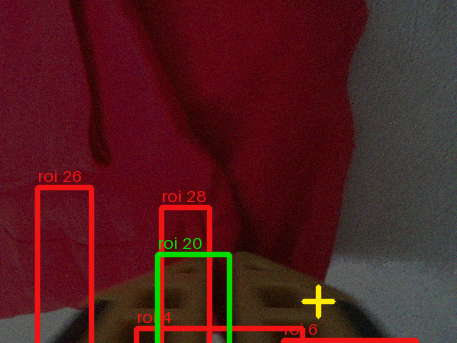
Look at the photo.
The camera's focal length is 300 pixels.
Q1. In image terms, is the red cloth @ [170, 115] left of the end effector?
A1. Yes.

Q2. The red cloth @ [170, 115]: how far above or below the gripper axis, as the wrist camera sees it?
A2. 3.9 cm up.

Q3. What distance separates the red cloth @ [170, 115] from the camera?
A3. 10.3 cm.

